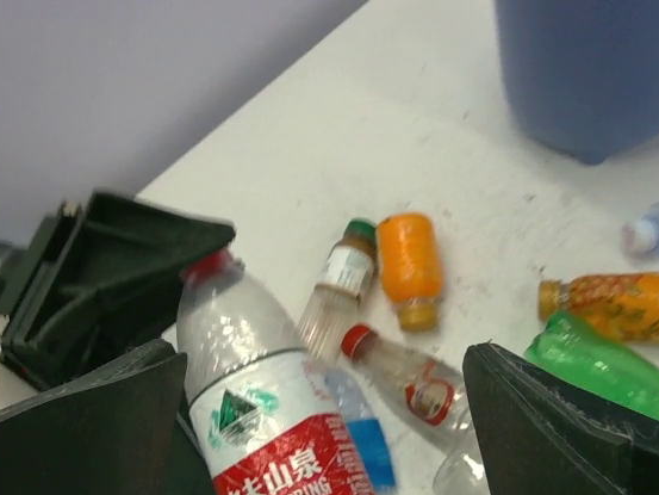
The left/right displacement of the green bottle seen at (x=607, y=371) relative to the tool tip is 9 inches to the right.
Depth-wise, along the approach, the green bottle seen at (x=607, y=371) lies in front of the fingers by 5 inches.
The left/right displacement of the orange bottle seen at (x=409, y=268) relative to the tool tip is 3 inches to the right.
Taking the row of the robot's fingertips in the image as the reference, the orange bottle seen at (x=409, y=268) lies above it.
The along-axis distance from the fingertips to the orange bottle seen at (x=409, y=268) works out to 10 inches.
